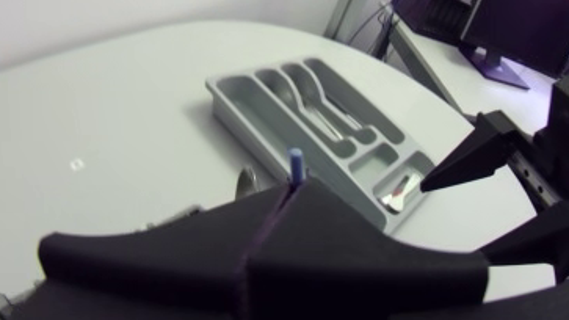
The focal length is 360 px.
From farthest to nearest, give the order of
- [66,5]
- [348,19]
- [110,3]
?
[348,19] → [110,3] → [66,5]

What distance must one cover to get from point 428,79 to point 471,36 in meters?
0.233

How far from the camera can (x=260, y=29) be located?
2.830 feet

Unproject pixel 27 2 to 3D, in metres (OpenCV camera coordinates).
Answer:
(-0.453, -0.242, 0.450)

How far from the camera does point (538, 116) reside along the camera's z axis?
1.099m

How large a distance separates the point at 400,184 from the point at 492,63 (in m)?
1.059

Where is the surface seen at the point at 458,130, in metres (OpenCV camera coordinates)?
(0.432, -0.060, 0.810)

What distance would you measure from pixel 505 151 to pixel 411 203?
29.6 centimetres

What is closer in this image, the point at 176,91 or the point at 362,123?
the point at 176,91

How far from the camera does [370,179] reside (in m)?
0.577

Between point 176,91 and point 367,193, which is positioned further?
point 176,91

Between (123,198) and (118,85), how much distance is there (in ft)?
0.761

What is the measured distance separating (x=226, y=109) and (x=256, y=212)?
46.7cm

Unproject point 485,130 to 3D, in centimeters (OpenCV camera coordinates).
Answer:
(15.7, -1.8, 24.7)

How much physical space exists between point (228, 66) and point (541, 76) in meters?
1.798

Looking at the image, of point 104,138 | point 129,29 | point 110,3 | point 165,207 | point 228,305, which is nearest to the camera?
point 228,305

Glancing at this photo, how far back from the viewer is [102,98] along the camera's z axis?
0.524 meters

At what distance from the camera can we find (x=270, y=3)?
1007 mm

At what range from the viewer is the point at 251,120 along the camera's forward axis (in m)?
0.604

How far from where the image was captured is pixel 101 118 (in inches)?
19.53

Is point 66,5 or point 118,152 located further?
point 66,5

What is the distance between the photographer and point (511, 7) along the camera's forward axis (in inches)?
38.95

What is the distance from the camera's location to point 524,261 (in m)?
0.191
